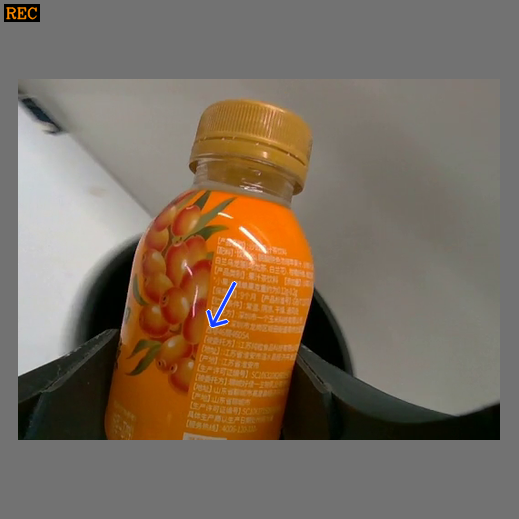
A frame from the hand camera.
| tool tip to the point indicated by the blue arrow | 50 mm |
